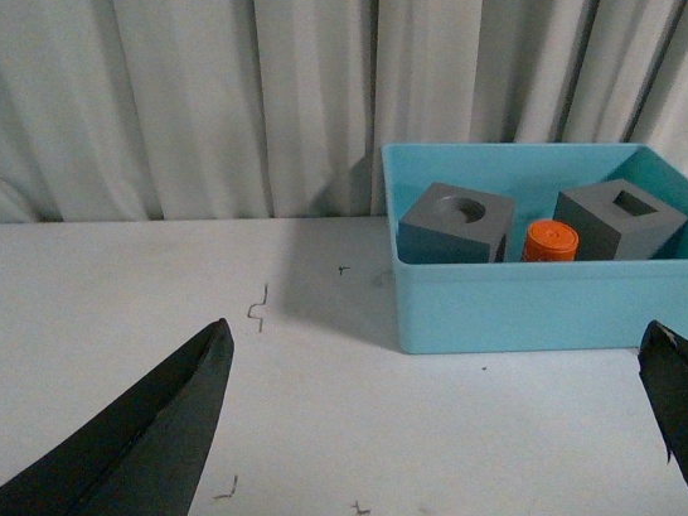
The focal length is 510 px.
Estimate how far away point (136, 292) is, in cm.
50.5
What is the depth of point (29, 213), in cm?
61.1
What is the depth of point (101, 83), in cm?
52.2
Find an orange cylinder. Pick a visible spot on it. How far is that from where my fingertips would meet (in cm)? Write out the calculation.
Where the fingertips would meet: at (424, 326), depth ≈ 10.2 cm
Orange cylinder: at (550, 240), depth ≈ 44.8 cm
Ahead = object depth - fingertip depth = 44.8 - 10.2 = 34.6 cm
Right of the fingertips ≈ 14.2 cm
Down from the fingertips ≈ -0.4 cm
Straight-line distance = sqrt(ahead^2 + right^2 + down^2) = sqrt(34.6^2 + 14.2^2 + (-0.4)^2) = 37.4 cm
